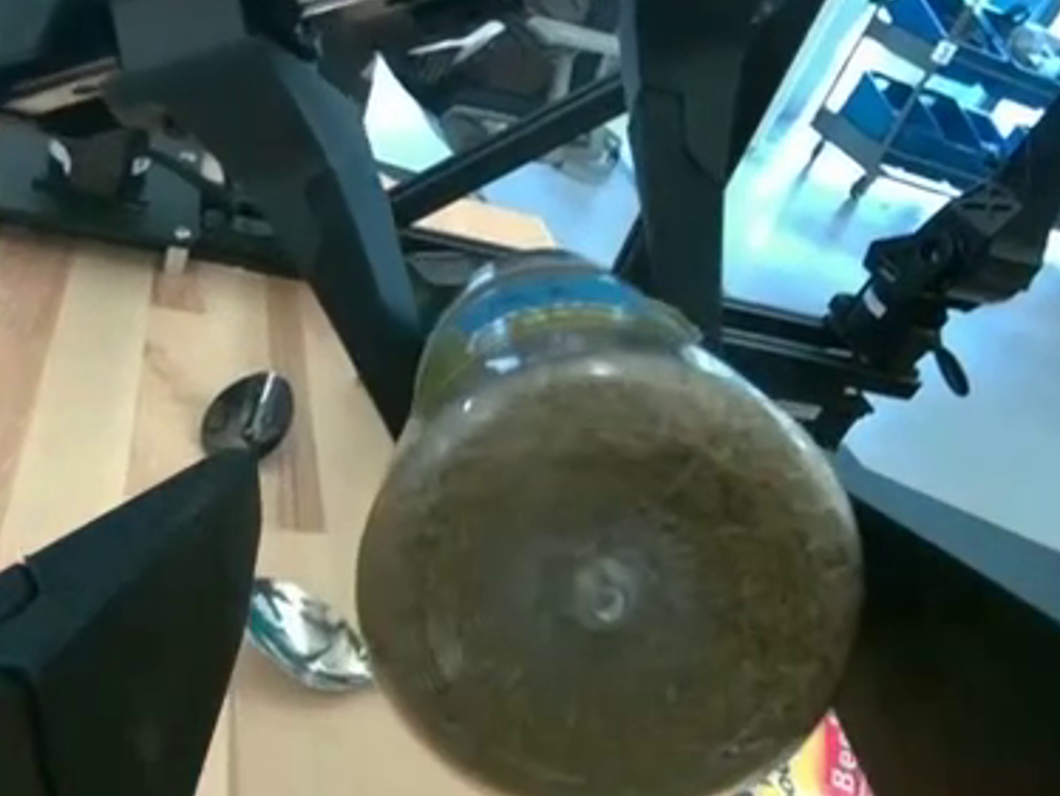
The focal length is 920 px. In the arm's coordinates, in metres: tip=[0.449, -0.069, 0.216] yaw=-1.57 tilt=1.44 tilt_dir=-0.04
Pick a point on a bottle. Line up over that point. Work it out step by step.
Bottle: pixel (613, 548)
Where the gripper would land: (529, 489)
Error right in the picture ≈ 0.000 m
Error up in the picture ≈ -0.027 m
Picture right, in the arm's axes = (cos(yaw), sin(yaw)) = (cos(-1.57), sin(-1.57)) = (0.001, -1.000)
Picture up, in the arm's axes = (-sin(yaw), cos(yaw)) = (1.000, 0.001)
Move = error right · picture right + error up · picture up = 0.000 · (0.001, -1.000) + (-0.027) · (1.000, 0.001) = (-0.027, 0.000) m
Goal = tip + move = (0.449, -0.069) + (-0.027, 0.000) = (0.422, -0.069) m
Length of the move = √((-0.027)² + 0.000²) = 0.027 m
Lined up to begin with (within 0.02 m)? 0.027 ≥ 0.02, so no
